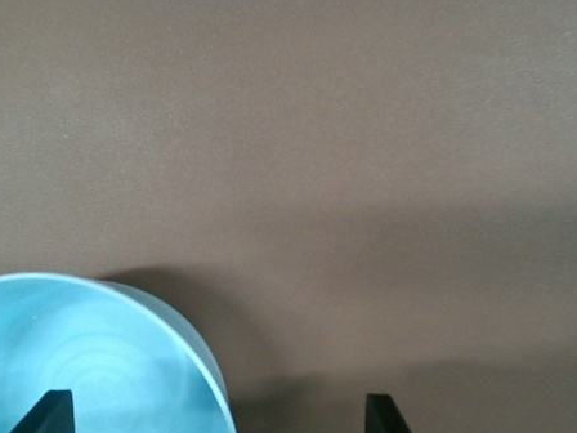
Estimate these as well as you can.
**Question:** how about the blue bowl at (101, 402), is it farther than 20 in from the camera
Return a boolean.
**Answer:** false

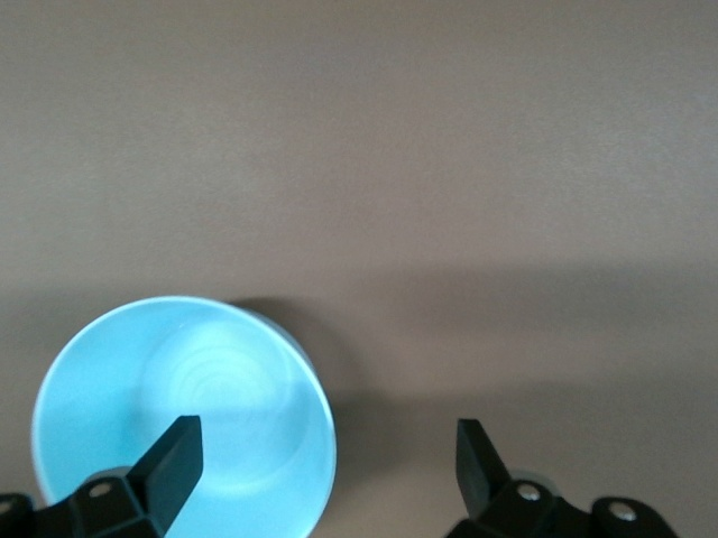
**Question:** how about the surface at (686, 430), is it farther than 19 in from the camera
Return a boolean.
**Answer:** false

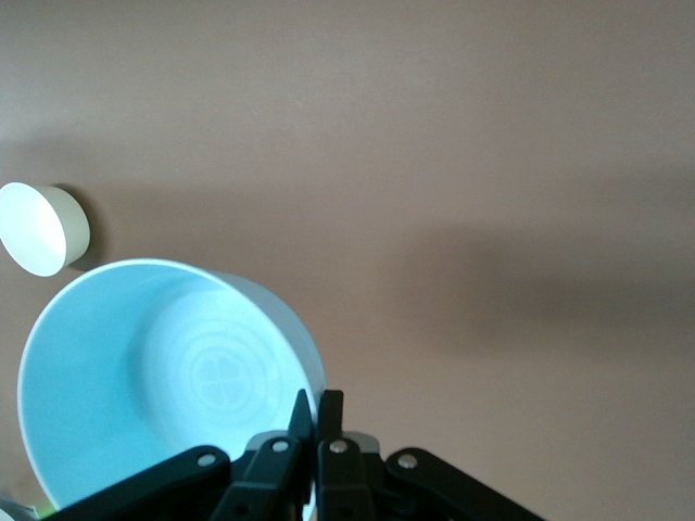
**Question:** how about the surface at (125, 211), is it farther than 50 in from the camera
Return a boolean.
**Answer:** false

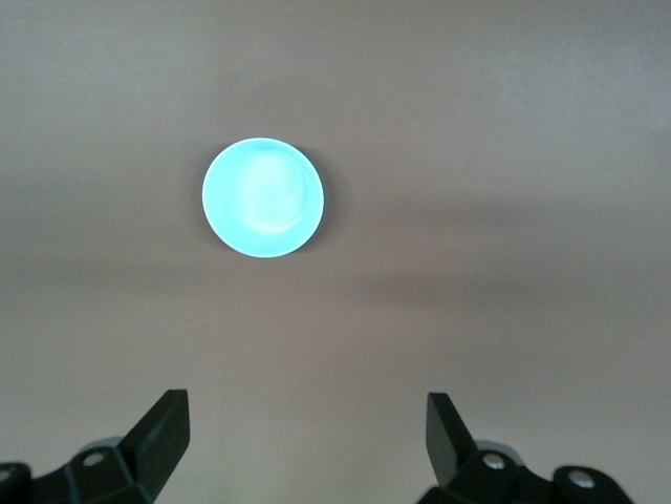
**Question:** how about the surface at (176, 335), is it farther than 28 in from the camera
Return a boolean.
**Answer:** false

